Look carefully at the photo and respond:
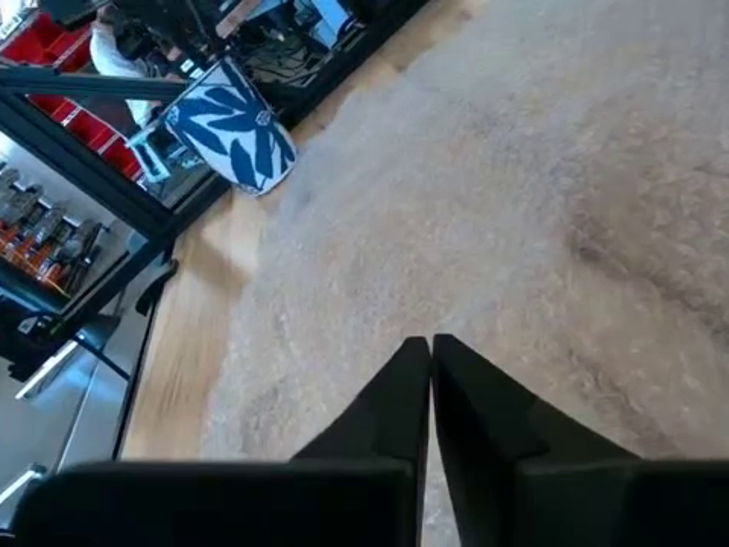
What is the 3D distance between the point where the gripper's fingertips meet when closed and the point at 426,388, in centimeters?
3.1

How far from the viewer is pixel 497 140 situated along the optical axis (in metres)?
0.259

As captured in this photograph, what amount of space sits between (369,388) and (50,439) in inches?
124.30

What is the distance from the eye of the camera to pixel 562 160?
0.213 metres

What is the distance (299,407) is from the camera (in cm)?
22.9

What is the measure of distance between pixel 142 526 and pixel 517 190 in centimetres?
21.2

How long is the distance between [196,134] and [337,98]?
154 millimetres

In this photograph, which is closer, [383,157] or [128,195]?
[383,157]

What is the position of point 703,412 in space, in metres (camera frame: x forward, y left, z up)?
(0.117, -0.084, -0.035)

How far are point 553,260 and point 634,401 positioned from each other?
2.55 inches

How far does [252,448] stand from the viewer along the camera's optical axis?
0.767 ft

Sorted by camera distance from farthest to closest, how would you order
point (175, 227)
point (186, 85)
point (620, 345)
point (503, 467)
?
point (175, 227) > point (186, 85) > point (620, 345) > point (503, 467)

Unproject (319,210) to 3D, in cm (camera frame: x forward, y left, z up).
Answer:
(36.1, 3.2, 4.6)

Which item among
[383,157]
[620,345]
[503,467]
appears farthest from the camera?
[383,157]

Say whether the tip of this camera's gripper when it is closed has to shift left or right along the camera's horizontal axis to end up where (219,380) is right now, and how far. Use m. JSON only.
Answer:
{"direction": "left", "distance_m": 0.103}

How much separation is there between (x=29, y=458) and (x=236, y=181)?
289.4cm

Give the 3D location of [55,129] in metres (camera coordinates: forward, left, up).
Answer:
(0.514, 0.313, 0.146)

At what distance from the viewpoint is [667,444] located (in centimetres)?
11.8

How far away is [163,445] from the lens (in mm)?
295

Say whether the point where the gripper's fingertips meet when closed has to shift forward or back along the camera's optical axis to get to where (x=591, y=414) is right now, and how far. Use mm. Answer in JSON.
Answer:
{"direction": "forward", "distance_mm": 27}

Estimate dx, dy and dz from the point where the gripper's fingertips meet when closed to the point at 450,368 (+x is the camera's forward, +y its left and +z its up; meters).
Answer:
(-0.024, 0.001, 0.002)

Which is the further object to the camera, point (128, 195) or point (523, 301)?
point (128, 195)

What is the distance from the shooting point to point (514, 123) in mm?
260

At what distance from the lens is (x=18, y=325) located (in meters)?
0.632

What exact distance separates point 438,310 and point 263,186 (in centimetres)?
30.3

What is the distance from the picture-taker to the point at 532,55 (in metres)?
0.293

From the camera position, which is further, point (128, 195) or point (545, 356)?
point (128, 195)
